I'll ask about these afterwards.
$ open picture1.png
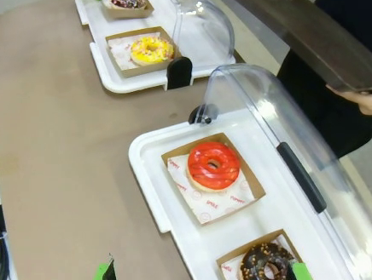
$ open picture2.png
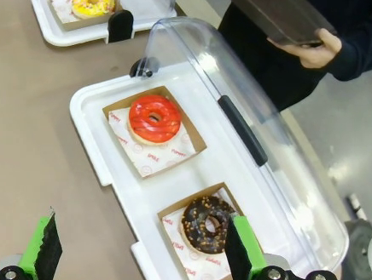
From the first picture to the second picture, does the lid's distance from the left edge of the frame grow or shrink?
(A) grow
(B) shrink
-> (B) shrink
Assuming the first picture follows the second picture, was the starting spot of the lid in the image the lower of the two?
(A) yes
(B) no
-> (B) no
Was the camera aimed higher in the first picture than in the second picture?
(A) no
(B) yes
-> (B) yes
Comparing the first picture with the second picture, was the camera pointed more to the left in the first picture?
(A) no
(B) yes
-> (B) yes
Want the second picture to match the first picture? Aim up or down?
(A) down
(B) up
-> (B) up
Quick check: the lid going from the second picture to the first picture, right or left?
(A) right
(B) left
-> (A) right
